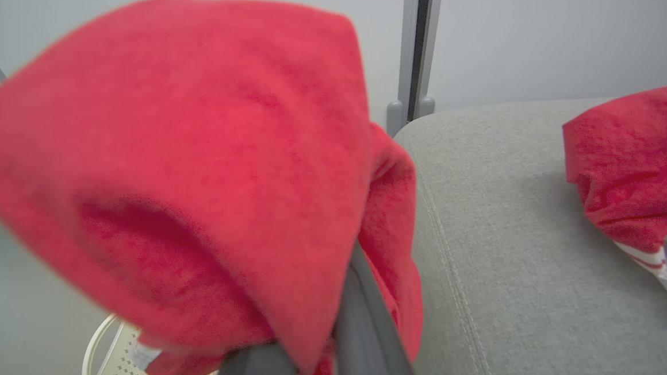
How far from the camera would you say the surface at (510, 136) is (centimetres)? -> 36.7 centimetres
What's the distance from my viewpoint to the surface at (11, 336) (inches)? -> 21.7 inches
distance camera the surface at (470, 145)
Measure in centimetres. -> 36.8 centimetres
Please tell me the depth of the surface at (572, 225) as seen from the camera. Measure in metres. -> 0.252 metres
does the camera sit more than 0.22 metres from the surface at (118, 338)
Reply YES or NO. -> YES
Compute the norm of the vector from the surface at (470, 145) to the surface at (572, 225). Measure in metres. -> 0.150 metres
